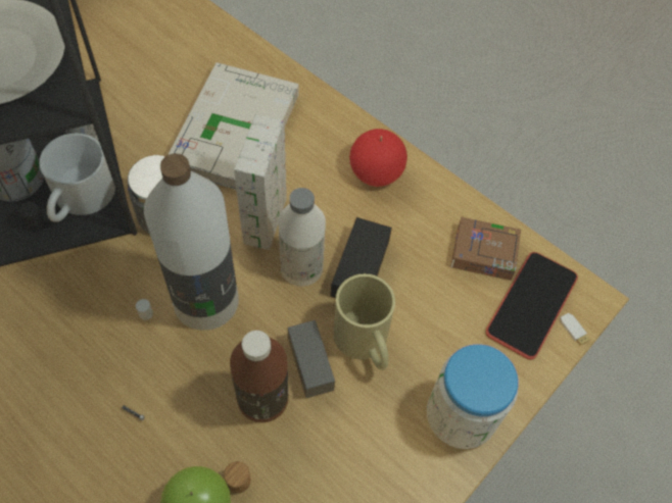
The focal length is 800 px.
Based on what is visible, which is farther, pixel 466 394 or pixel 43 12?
pixel 43 12

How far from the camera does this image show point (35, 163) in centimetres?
111.1

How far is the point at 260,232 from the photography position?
1.078 m

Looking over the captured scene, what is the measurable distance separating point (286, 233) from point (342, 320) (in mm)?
128

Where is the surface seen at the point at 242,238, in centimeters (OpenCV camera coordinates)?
(-13.0, -1.8, 110.5)

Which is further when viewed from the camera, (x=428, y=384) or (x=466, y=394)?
(x=428, y=384)

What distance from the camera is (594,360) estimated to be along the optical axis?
2003mm

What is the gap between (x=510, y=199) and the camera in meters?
2.232

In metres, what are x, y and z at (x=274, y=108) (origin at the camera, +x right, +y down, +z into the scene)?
(-0.094, -0.217, 1.209)

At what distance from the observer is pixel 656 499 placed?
1.840m

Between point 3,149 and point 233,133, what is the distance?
32.2 centimetres

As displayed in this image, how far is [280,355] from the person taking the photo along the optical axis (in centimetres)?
89.6

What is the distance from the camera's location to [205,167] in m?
1.151

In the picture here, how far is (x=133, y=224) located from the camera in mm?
1098

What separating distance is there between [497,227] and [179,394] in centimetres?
48.6

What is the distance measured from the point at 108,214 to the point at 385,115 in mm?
1366

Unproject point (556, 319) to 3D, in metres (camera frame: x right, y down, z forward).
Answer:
(0.293, 0.091, 1.073)

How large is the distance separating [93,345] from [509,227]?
0.584m

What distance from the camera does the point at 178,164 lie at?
0.805 meters

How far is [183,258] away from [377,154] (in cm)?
35.5
